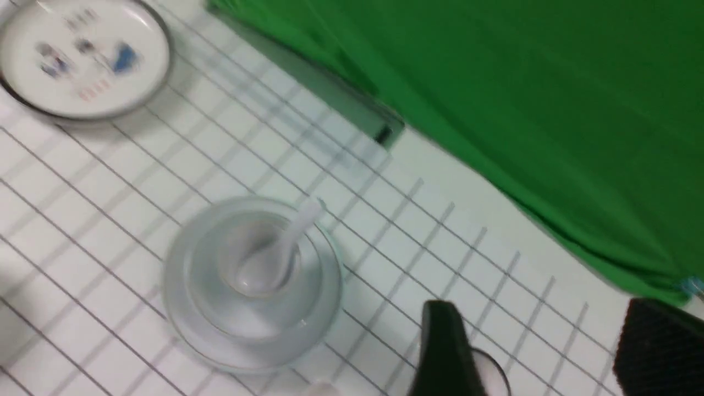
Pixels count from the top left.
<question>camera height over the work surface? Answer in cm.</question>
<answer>52.1</answer>
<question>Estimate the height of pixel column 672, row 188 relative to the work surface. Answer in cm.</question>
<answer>13.4</answer>
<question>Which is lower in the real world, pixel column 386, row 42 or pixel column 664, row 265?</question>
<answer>pixel column 664, row 265</answer>
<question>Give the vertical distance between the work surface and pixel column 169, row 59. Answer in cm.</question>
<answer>2.4</answer>
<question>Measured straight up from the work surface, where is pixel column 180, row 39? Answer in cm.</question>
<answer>0.0</answer>
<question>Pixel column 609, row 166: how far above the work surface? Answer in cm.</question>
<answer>11.1</answer>
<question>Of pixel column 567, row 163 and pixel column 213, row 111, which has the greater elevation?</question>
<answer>pixel column 567, row 163</answer>
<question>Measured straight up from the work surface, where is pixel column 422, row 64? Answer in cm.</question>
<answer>8.1</answer>
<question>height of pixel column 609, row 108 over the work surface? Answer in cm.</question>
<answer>17.0</answer>
